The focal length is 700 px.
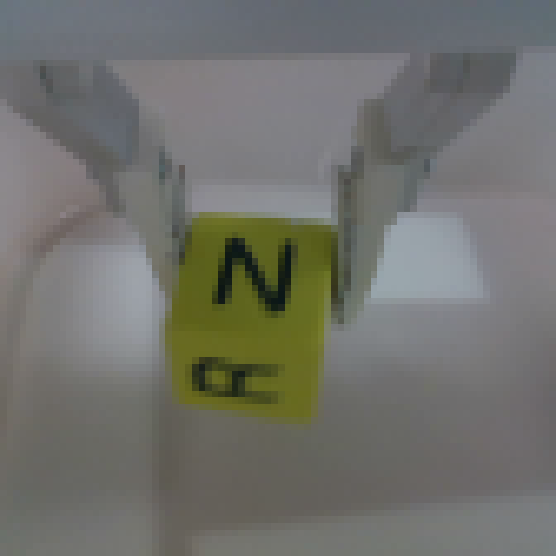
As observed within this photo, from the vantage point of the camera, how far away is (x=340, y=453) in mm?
194

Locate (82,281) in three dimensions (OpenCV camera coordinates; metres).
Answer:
(-0.065, 0.001, 0.224)

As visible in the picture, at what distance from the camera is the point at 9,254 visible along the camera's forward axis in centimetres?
21.8

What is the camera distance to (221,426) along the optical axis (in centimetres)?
19.5

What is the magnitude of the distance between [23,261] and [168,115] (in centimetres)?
7.0

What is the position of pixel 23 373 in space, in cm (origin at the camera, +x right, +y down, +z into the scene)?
(-7.4, 2.7, 20.0)

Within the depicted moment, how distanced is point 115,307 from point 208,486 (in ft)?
0.215

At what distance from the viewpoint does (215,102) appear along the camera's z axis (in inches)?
9.35

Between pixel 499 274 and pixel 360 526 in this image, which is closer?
pixel 360 526

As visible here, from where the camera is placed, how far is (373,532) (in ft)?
0.590

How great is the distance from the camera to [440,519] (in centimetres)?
18.5

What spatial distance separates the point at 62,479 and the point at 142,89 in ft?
0.425

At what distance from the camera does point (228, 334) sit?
16.5 centimetres

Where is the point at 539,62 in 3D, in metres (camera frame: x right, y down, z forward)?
(0.087, -0.074, 0.240)

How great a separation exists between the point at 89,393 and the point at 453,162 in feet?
0.508

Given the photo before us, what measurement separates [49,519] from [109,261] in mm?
87

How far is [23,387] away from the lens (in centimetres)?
19.7

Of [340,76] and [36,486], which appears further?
[340,76]

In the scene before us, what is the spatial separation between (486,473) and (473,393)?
0.025 meters

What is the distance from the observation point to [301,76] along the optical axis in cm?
23.1

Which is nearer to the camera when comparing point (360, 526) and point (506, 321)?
point (360, 526)
